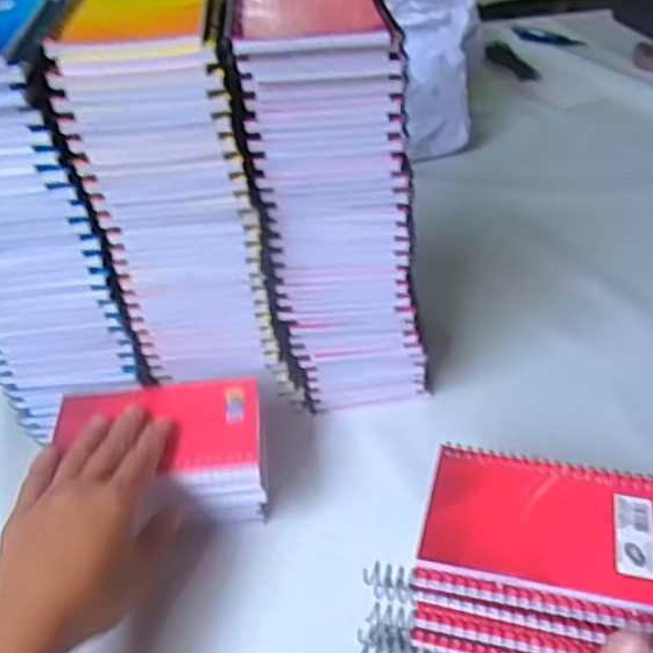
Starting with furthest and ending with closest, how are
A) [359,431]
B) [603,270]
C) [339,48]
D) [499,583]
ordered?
[603,270] → [359,431] → [339,48] → [499,583]

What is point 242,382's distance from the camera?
498 millimetres

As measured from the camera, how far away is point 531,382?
1.889 ft

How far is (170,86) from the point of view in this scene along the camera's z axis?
1.272 ft

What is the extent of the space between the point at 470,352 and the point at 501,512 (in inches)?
9.36

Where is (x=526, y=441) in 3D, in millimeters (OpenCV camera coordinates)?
(148, 85, 524)

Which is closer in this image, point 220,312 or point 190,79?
point 190,79

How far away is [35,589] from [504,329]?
16.42 inches

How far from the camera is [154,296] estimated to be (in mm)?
466

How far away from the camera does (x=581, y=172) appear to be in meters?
0.877

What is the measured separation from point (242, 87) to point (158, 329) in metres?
0.170

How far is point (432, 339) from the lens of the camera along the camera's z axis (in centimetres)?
60.1

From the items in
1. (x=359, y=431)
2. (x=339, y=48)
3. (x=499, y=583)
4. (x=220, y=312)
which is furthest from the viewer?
(x=359, y=431)

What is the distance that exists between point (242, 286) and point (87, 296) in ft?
0.314

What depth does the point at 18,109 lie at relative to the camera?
37.9cm

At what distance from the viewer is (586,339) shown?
0.604 meters

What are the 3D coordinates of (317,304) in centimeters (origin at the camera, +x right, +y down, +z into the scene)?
(-0.6, -1.5, 49.3)

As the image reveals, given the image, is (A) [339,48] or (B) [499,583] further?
(A) [339,48]

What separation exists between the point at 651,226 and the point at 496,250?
0.635 ft

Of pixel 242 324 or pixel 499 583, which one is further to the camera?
pixel 242 324

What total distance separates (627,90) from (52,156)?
90.9 centimetres

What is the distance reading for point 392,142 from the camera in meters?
0.422

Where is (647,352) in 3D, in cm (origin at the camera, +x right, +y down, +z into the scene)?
(26.4, 2.1, 58.2)
